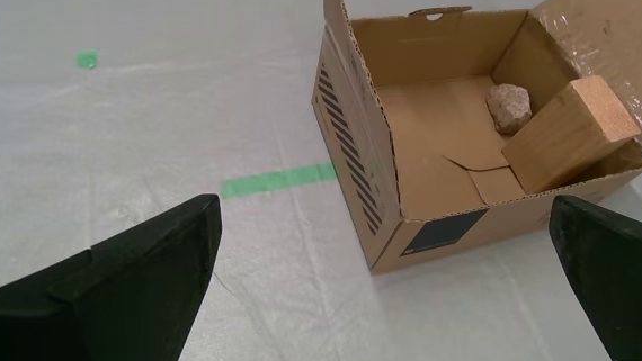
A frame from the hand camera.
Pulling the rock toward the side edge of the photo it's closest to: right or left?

Right.

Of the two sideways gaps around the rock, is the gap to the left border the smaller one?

No.

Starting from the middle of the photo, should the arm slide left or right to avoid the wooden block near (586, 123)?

Left.

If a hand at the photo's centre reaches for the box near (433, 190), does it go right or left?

Right.

